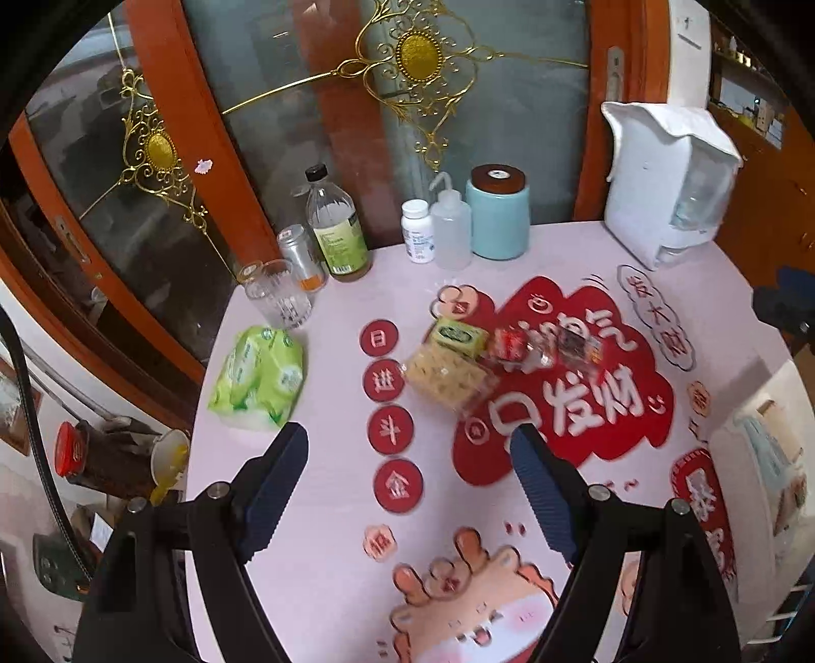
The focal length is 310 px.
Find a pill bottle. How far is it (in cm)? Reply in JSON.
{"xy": [417, 229], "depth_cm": 45.2}
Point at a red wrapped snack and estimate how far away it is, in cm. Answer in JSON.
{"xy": [515, 348], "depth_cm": 36.2}
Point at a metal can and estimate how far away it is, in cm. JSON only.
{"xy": [301, 254], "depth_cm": 44.9}
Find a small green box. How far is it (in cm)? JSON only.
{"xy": [459, 336], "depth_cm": 39.7}
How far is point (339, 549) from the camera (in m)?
0.283
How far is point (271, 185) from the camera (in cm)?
44.4
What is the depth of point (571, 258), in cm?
47.5
